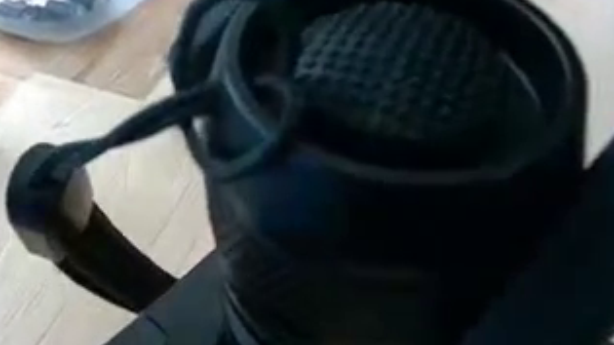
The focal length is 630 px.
How far is the spot at pixel (x=603, y=98) from me, looking through this camera, in millimetres?

193

which one is more distant the spot at pixel (x=10, y=305) or the spot at pixel (x=39, y=51)

spot at pixel (x=39, y=51)

Which one is deeper in the image, the spot at pixel (x=92, y=47) or the spot at pixel (x=404, y=316)?

spot at pixel (x=92, y=47)

Now find how far the spot at pixel (x=404, y=316) is from the spot at pixel (x=92, y=47). Measure in millimetres.

178

Can you measure the spot at pixel (x=73, y=88) to the spot at pixel (x=10, y=305), in millimetres?

76

Compute the depth of the spot at pixel (x=73, y=88) in camera coordinates. Measure in millimetres.

198

From the camera, how far is the spot at pixel (x=176, y=221), in millimetres?

165

Estimate the distance that separates the spot at pixel (x=176, y=221) and the spot at pixel (x=39, y=51). Measure in millimetres.

90

